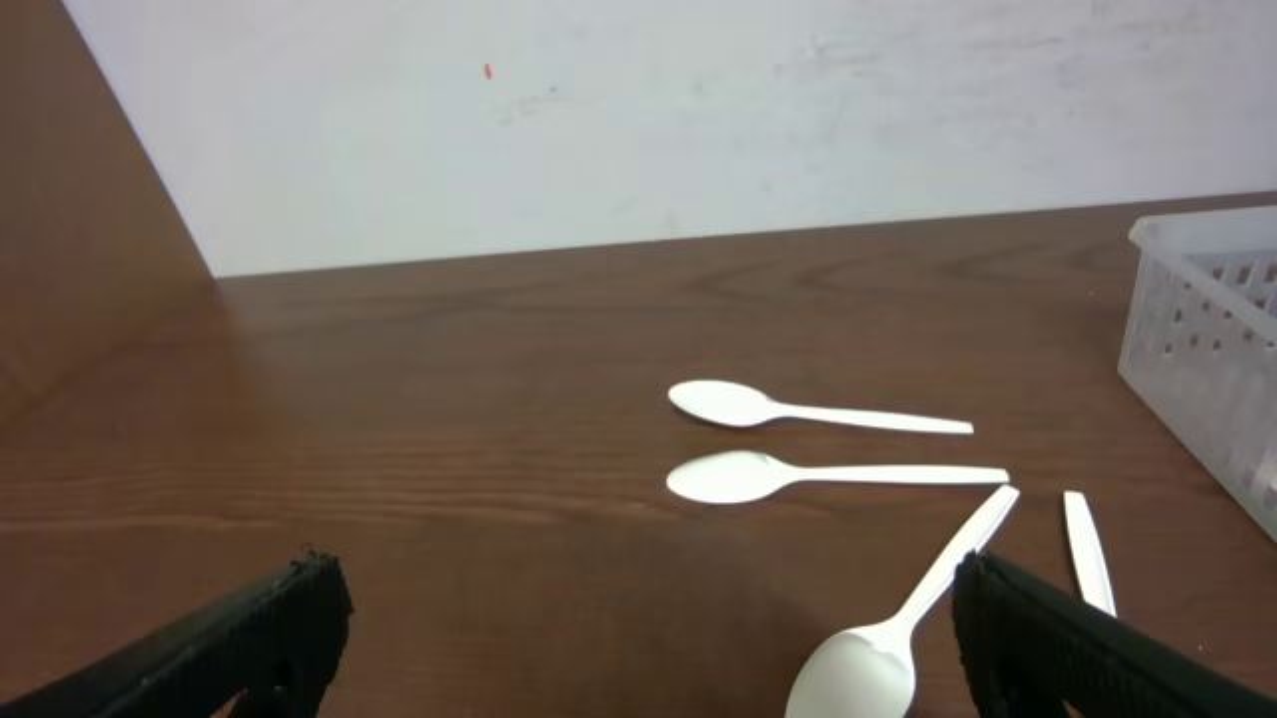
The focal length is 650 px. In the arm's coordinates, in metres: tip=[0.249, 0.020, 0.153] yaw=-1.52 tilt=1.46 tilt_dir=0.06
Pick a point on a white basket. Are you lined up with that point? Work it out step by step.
White basket: at (1208, 342)
Spot straight below the gripper: below the picture
Error right in the picture ≈ 0.246 m
Error up in the picture ≈ 0.188 m
Picture right, in the arm's axes = (cos(yaw), sin(yaw)) = (cos(-1.52), sin(-1.52)) = (0.051, -0.999)
Picture up, in the arm's axes = (-sin(yaw), cos(yaw)) = (0.999, 0.051)
Move = error right · picture right + error up · picture up = 0.246 · (0.051, -0.999) + 0.188 · (0.999, 0.051) = (0.200, -0.236) m
Target = tip + move = (0.249, 0.020) + (0.200, -0.236) = (0.449, -0.216) m
Distance to move = √(0.200² + (-0.236)²) = 0.309 m
Lined up (within 0.02 m)? 0.309 ≥ 0.02, so no
